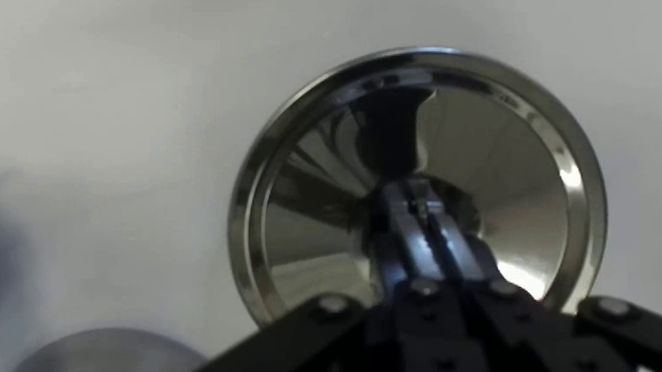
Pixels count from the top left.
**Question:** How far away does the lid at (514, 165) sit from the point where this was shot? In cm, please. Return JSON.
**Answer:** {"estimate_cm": 18.1}

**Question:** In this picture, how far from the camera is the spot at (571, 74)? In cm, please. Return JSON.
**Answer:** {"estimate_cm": 19.2}

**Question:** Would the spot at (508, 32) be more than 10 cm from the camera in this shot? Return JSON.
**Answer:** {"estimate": true}

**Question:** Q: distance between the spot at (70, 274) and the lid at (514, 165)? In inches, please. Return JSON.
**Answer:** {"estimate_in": 5.7}

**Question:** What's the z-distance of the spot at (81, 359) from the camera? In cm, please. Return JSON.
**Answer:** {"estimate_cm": 20.2}

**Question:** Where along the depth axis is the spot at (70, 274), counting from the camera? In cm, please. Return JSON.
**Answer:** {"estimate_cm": 20.9}

